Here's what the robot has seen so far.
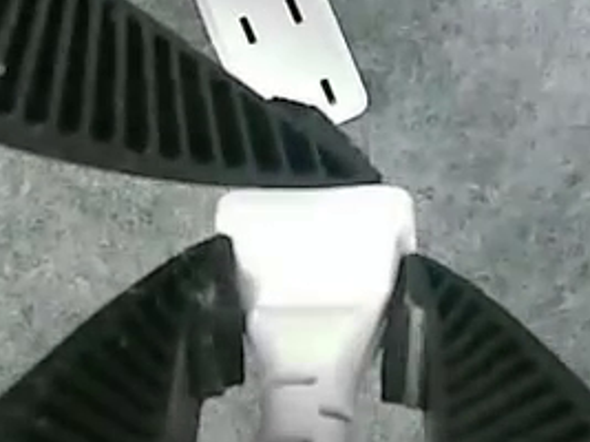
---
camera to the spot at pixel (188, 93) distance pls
Around 11.7 cm
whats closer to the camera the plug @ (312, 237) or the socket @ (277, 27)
The plug
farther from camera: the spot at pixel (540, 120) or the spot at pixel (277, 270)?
The spot at pixel (540, 120)
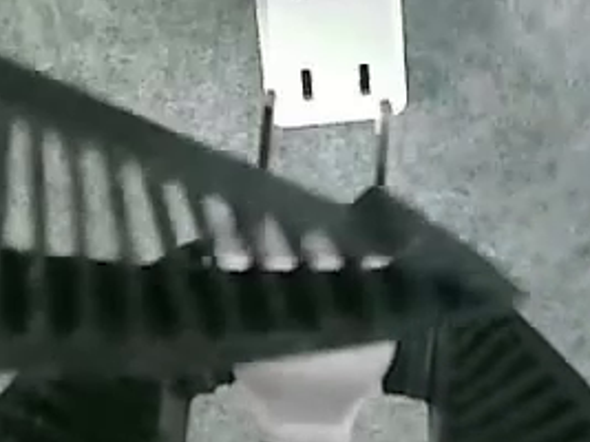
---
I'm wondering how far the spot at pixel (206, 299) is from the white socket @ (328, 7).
Around 11.8 cm
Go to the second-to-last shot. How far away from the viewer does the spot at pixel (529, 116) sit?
Around 26.6 cm
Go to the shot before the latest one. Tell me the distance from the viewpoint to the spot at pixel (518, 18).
Around 25.6 cm
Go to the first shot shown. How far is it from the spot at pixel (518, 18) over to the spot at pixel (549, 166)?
Around 4.3 cm
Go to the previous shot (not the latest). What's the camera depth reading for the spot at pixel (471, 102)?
Around 26.3 cm
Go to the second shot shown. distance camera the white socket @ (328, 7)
Around 19.1 cm
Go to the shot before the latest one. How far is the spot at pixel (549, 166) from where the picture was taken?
Around 27.2 cm
